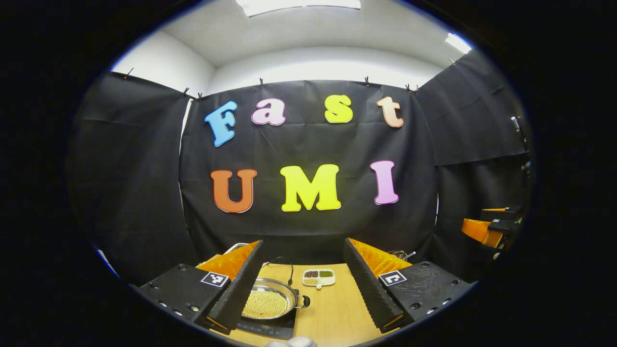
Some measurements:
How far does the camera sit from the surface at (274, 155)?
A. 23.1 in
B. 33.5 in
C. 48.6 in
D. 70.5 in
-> B
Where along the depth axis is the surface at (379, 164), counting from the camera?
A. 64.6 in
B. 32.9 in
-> B
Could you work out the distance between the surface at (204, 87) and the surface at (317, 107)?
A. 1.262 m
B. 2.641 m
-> A
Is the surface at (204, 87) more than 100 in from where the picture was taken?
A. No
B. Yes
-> A
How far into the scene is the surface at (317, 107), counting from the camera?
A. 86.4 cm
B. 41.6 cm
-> A
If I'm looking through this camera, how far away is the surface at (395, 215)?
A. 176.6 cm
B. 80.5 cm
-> B
